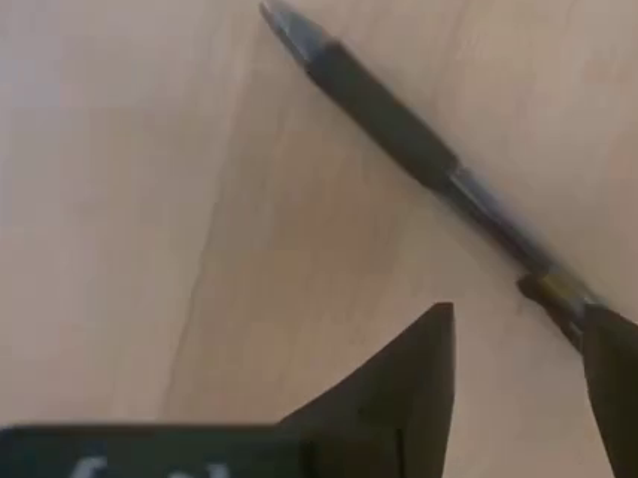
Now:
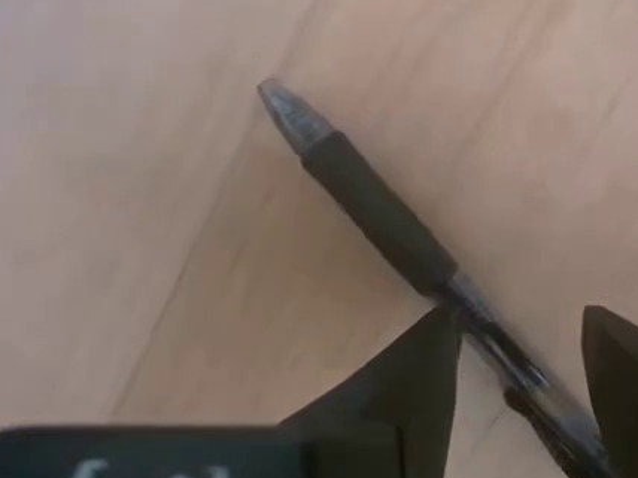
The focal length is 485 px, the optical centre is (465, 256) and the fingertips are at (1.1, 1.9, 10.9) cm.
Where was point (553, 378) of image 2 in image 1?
[562, 263]
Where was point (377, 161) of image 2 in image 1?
[375, 66]
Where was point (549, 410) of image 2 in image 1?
[559, 293]
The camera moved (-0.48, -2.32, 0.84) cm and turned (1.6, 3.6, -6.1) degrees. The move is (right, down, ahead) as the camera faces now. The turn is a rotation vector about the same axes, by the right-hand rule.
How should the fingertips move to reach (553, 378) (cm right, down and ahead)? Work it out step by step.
In image 1: (562, 263)
Lens distortion: small
Without the rotation = (562, 263) rotated by (-1.6, -3.6, 6.1) degrees = (529, 285)
Parallax in y = 285 - 378 = -93 px
Pixels from centre = 285 - 256 = 29 px
Depth = (focal length * move down - pixels from centre * move ahead) / parallax = (485 * (-2.32) - 29 * 0.84) / (-93) = (-1125.2 - 24.36) / (-93) = -1149.56 / (-93) = 12.4 cm
Right of the camera = (x - centre x) * depth / focal length = (553 - 465) * 12.4 / 485 = 2.2 cm
Down from the camera = (y - centre y) * depth / focal length = (378 - 256) * 12.4 / 485 = 3.1 cm
Offset = (right, down, depth) - fingertips = (2.2, 3.1, 12.4) - (1.1, 1.9, 10.9) = (1.1, 1.2, 1.5) cm
Would the fingertips close on that exact spot? maybe
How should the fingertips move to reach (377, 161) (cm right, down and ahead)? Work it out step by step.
In image 1: (375, 66)
Lens distortion: small
Without the rotation = (375, 66) rotated by (-1.6, -3.6, 6.1) degrees = (364, 69)
Parallax in y = 69 - 161 = -92 px
Pixels from centre = 69 - 256 = -187 px
Depth = (focal length * move down - pixels from centre * move ahead) / parallax = (485 * (-2.32) - (-187) * 0.84) / (-92) = (-1125.2 - (-157.08)) / (-92) = -968.12 / (-92) = 10.5 cm
Right of the camera = (x - centre x) * depth / focal length = (377 - 465) * 10.5 / 485 = -1.9 cm
Down from the camera = (y - centre y) * depth / focal length = (161 - 256) * 10.5 / 485 = -2.1 cm
Offset = (right, down, depth) - fingertips = (-1.9, -2.1, 10.5) - (1.1, 1.9, 10.9) = (-3.0, -4.0, -0.4) cm
Would the fingertips close on that exact spot? no
